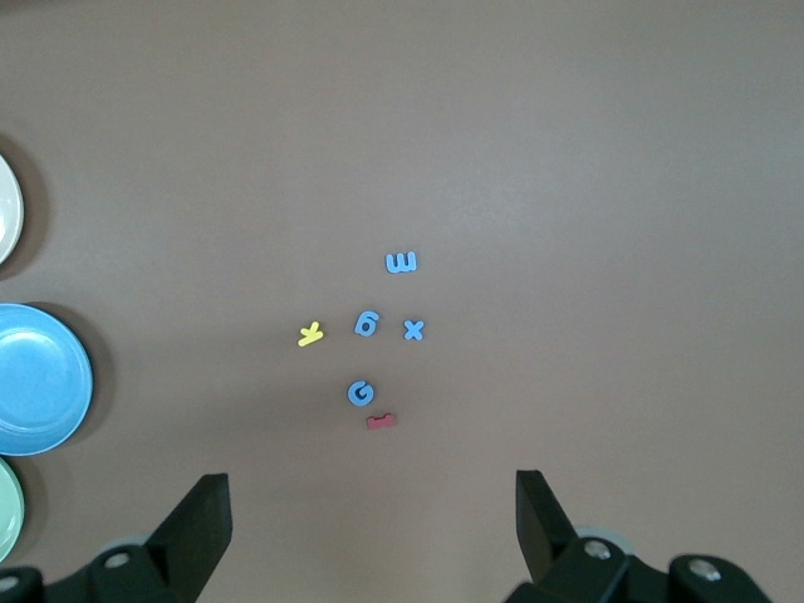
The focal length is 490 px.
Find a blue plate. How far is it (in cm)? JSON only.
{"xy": [45, 371], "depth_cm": 63.0}
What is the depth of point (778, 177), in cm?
59.8
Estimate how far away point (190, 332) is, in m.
0.629
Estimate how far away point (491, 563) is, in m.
0.658
